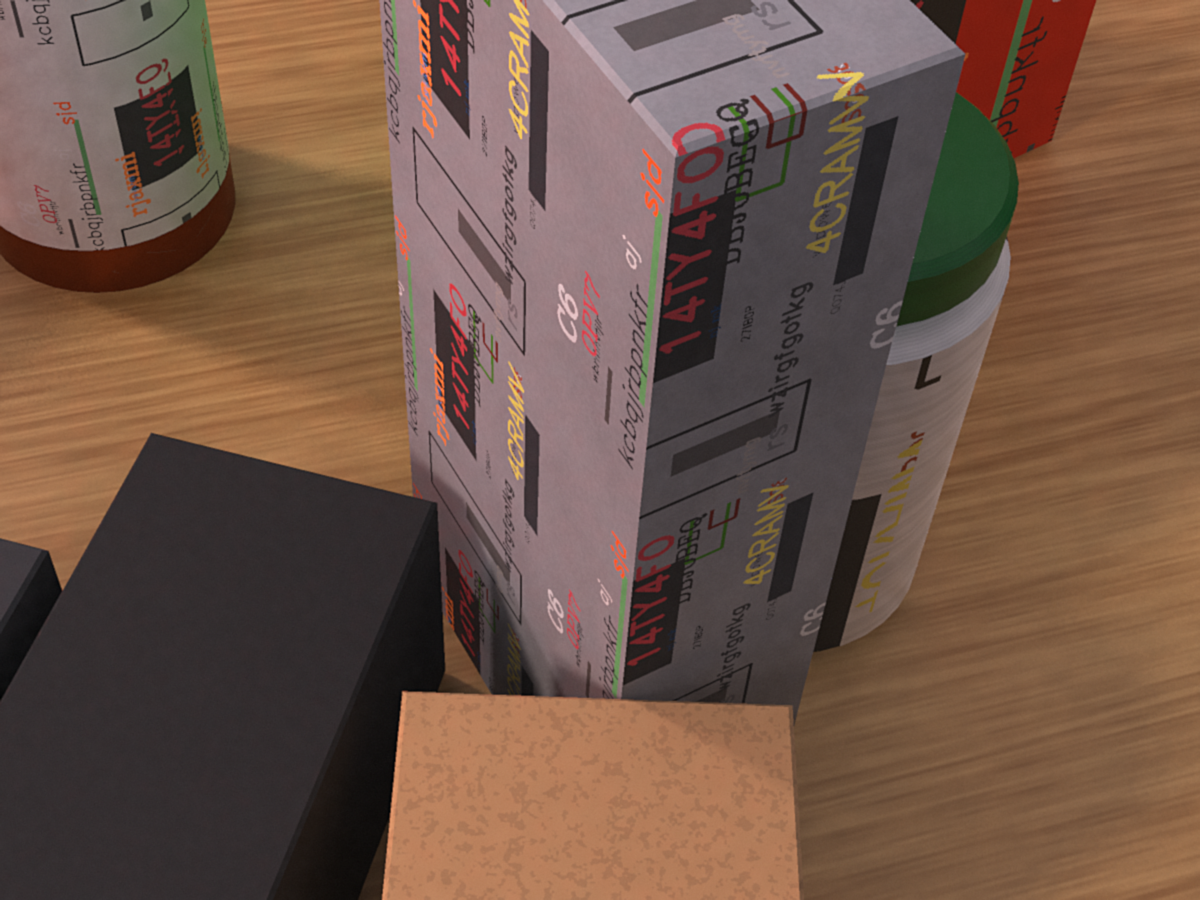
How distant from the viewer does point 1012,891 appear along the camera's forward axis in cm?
35.4

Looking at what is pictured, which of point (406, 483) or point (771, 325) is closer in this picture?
point (771, 325)

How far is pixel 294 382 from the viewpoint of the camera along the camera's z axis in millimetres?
429

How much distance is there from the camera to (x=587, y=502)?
274mm

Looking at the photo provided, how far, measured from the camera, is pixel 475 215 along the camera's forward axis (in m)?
0.271

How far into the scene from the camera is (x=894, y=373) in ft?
1.014

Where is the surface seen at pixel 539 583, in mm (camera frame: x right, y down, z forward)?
(-11, 24, 313)

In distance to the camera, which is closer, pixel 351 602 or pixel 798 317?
pixel 798 317

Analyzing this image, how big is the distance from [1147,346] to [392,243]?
0.195m

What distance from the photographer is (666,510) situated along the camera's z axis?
25.8 cm

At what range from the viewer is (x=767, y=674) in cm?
31.9

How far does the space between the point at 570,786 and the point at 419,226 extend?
0.316 feet

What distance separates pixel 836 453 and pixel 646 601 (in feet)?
0.122

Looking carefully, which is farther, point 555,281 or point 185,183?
point 185,183

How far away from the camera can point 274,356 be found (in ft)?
1.422

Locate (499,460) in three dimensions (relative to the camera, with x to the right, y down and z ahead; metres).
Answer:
(-0.017, 0.002, 0.307)

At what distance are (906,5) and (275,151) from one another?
289mm

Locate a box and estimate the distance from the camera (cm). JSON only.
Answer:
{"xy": [651, 319], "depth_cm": 22.5}
